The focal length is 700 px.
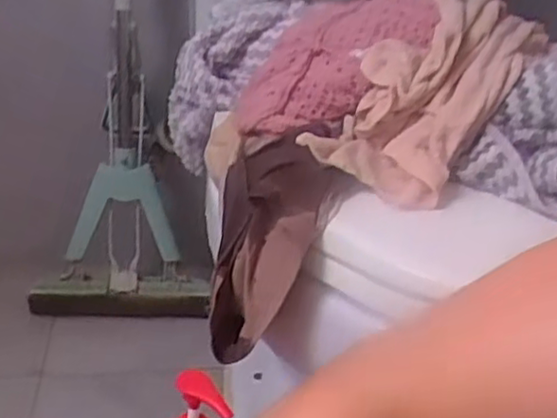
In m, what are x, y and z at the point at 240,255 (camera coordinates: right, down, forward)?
(-0.028, 0.033, 0.504)

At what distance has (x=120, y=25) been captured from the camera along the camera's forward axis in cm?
104.2

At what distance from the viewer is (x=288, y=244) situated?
469mm

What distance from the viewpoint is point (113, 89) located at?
3.428 ft

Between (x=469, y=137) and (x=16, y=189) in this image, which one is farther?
(x=16, y=189)

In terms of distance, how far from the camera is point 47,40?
106.9 cm

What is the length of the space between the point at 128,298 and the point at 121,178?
0.188 metres

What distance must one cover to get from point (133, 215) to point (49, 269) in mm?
345

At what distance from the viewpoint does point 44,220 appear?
1.313 metres

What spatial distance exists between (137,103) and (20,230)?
388 mm

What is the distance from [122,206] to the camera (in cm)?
107.3

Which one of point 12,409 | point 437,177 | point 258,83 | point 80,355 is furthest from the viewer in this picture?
point 80,355

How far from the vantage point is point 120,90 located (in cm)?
106.6

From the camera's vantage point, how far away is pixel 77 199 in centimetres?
132.2

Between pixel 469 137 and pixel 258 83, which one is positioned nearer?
pixel 469 137

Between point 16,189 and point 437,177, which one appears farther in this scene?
point 16,189

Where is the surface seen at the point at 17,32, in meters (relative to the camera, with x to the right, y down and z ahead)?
(-0.394, -0.266, 1.062)

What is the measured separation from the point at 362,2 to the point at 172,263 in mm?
600

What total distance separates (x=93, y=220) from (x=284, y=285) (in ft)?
2.194

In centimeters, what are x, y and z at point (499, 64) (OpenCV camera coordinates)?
(16.7, -10.9, 52.2)

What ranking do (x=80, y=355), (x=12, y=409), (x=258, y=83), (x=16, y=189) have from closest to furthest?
(x=258, y=83) < (x=12, y=409) < (x=80, y=355) < (x=16, y=189)

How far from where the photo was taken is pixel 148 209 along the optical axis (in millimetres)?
1080

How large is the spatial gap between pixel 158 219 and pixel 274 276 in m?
0.629
